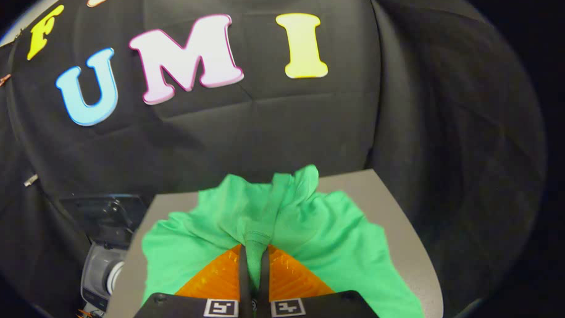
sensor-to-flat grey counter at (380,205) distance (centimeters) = 26.0
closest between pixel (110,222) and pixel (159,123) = pixel (110,222)
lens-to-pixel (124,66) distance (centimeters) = 47.5
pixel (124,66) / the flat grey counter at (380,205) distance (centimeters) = 85.0
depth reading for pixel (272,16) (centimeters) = 53.2
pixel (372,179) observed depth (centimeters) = 31.8
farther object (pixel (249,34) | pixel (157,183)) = pixel (157,183)
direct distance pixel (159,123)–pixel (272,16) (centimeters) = 60.1
